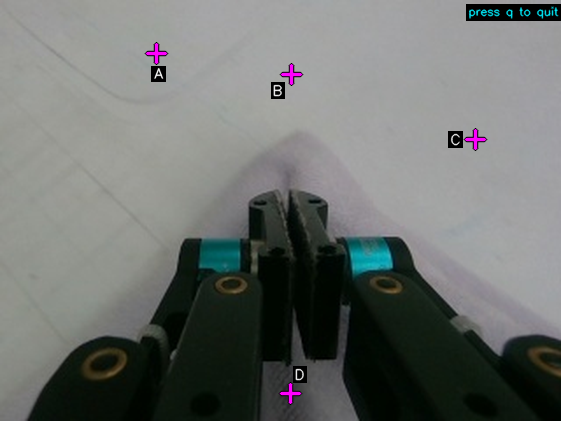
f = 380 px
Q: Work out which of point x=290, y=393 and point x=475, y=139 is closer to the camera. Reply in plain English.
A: That's point x=290, y=393.
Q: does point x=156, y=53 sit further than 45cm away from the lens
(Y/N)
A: N
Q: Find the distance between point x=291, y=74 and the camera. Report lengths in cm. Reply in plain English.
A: 18.4cm or so.
